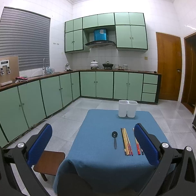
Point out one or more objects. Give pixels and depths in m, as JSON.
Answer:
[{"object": "blue cloth", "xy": [100, 166], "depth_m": 0.376}]

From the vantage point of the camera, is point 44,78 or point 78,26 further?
point 78,26

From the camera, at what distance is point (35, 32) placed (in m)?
1.51

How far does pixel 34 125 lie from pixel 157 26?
152.52 inches

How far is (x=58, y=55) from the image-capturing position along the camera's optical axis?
2.49 m

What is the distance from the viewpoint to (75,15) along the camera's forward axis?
2.56 metres

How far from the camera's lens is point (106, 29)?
2.30m

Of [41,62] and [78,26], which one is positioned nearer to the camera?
[41,62]

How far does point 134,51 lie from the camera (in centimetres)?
250.2

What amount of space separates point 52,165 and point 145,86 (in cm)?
236.5

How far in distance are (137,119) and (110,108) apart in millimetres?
1394

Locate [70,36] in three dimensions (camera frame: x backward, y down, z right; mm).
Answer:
(-2479, -1823, -797)

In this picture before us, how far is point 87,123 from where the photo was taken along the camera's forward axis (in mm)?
705

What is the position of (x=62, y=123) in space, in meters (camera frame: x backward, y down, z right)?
(-1.552, 0.440, -0.603)

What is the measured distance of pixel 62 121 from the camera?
161.9cm

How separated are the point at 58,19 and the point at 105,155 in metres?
3.31

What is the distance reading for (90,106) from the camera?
7.456 ft
